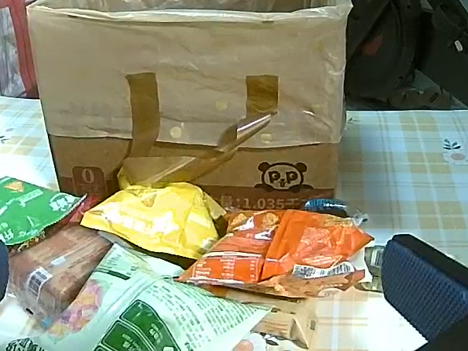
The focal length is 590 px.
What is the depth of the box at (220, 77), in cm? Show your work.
True span: about 29.2 cm
Opposite edges: (36, 68), (342, 83)
Span in the image = sqrt((342 - 36)^2 + (83 - 68)^2) = 306 px
Depth = focal length * true span / span in the image = 590 * 29.2 / 306 = 56.3 cm
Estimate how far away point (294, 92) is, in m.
0.52
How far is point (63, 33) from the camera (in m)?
0.54
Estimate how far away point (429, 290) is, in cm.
9.8
